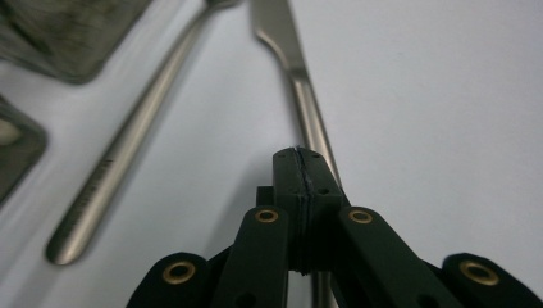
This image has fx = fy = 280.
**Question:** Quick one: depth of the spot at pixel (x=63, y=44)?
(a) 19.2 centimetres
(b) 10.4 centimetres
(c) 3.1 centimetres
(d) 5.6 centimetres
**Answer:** b

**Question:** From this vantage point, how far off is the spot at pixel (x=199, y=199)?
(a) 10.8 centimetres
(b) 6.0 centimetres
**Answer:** a

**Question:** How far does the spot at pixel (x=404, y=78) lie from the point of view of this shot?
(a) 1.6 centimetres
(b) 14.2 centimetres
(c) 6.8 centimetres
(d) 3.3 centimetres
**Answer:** b

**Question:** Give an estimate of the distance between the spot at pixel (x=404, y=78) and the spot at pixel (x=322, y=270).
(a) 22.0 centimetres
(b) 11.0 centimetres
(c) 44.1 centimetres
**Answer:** b

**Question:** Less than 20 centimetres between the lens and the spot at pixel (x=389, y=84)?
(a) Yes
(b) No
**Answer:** a

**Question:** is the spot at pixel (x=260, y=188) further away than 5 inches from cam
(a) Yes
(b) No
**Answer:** b

